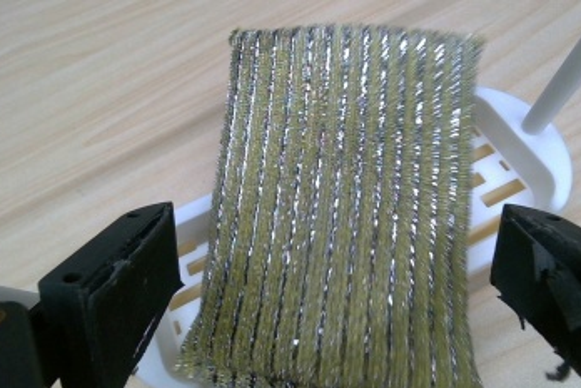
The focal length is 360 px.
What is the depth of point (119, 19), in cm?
21.5
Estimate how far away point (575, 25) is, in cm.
17.4
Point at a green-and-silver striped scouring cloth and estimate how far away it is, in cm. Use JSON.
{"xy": [329, 321], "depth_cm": 10.9}
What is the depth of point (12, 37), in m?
0.221
